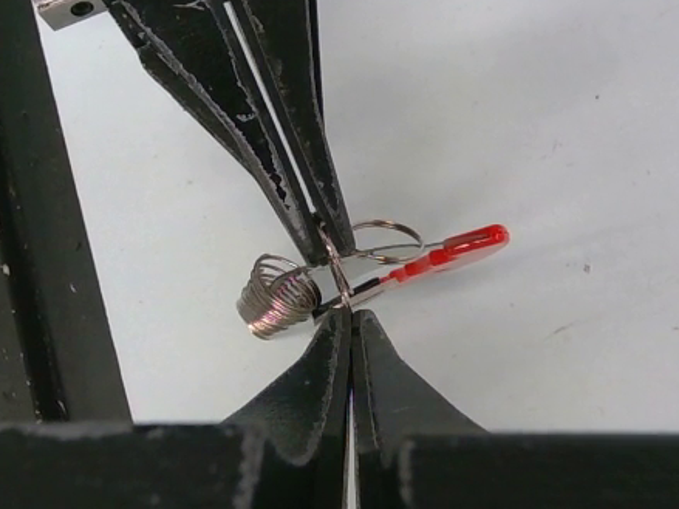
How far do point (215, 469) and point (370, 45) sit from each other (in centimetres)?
33.2

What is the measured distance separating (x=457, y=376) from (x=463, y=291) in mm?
44

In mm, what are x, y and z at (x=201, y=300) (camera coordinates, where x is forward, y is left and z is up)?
(311, 70, -24)

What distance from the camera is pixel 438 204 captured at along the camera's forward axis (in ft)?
1.06

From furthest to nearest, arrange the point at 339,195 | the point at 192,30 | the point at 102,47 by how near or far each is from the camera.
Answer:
the point at 102,47 > the point at 339,195 > the point at 192,30

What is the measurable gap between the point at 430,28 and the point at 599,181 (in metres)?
0.13

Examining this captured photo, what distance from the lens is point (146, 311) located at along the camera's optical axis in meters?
0.31

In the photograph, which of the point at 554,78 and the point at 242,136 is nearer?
the point at 242,136

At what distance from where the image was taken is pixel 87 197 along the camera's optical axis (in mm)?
319

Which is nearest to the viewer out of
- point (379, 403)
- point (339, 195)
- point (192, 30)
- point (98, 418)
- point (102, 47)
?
point (379, 403)

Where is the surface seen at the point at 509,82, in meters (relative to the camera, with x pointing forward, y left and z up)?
(0.338, -0.096, 0.097)

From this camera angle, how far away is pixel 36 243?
12.53 inches

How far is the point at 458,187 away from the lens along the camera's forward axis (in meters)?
0.33

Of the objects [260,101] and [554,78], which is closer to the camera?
[260,101]

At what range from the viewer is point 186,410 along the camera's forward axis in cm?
30.2

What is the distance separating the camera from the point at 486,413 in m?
0.31

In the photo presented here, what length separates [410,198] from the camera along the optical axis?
1.063ft

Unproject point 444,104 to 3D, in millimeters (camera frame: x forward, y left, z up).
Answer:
(334, -59, 83)

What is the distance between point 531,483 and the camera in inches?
1.27

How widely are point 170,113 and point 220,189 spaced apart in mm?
51

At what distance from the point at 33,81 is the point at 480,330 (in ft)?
0.91

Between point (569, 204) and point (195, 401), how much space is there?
0.22m

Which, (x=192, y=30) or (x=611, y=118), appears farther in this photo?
(x=611, y=118)
